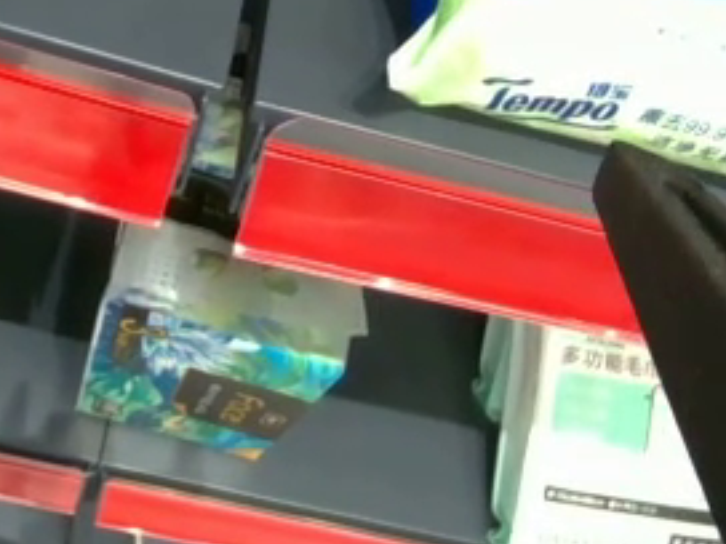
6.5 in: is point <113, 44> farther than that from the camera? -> yes
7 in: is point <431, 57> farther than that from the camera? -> yes
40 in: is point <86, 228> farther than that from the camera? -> no
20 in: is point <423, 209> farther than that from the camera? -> no
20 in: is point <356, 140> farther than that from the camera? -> no
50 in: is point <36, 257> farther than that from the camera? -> no
